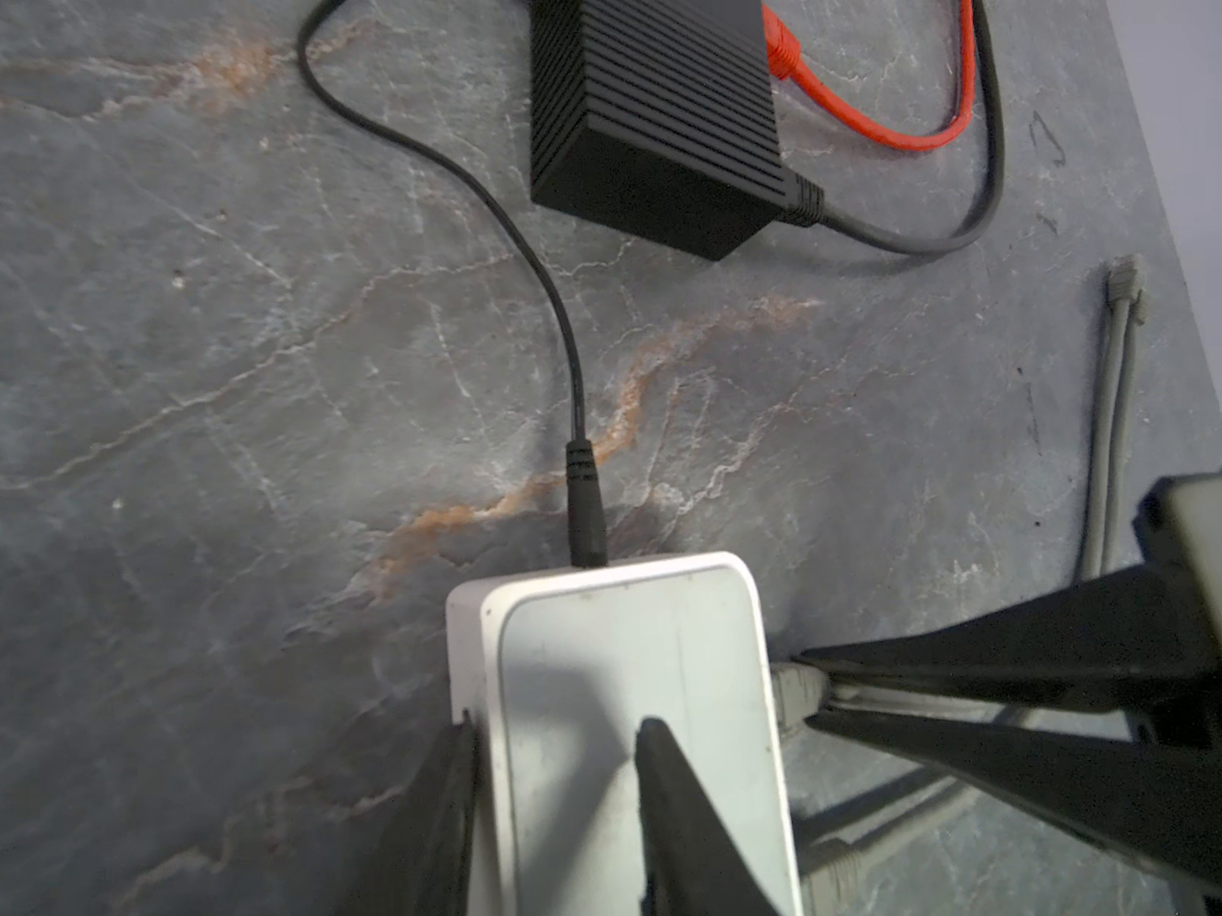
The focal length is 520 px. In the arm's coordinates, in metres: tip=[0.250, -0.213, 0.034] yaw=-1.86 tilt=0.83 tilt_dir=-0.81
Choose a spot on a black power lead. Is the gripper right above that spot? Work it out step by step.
Black power lead: at (585, 501)
Spot straight below the gripper: (541, 760)
Gap right in the image ≈ 0.016 m
Gap up in the image ≈ 0.047 m
Image right, in the arm's axes = (cos(yaw), sin(yaw)) = (cos(-1.86), sin(-1.86)) = (-0.285, -0.958)
Image up, in the arm's axes = (-sin(yaw), cos(yaw)) = (0.958, -0.285)
Move = gap right · image right + gap up · image up = 0.016 · (-0.285, -0.958) + 0.047 · (0.958, -0.285) = (0.040, -0.029) m
Target = tip + move = (0.250, -0.213) + (0.040, -0.029) = (0.290, -0.242) m
Distance to move = √(0.040² + (-0.029)²) = 0.049 m
Lined up (within 0.02 m)? 0.049 ≥ 0.02, so no
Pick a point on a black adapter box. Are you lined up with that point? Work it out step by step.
Black adapter box: at (652, 94)
Spot straight below the gripper: (541, 760)
Gap right in the image ≈ 0.026 m
Gap up in the image ≈ 0.138 m
Image right, in the arm's axes = (cos(yaw), sin(yaw)) = (cos(-1.86), sin(-1.86)) = (-0.285, -0.958)
Image up, in the arm's axes = (-sin(yaw), cos(yaw)) = (0.958, -0.285)
Move = gap right · image right + gap up · image up = 0.026 · (-0.285, -0.958) + 0.138 · (0.958, -0.285) = (0.125, -0.064) m
Target = tip + move = (0.250, -0.213) + (0.125, -0.064) = (0.375, -0.277) m
Distance to move = √(0.125² + (-0.064)²) = 0.140 m
Lined up (within 0.02 m)? 0.140 ≥ 0.02, so no
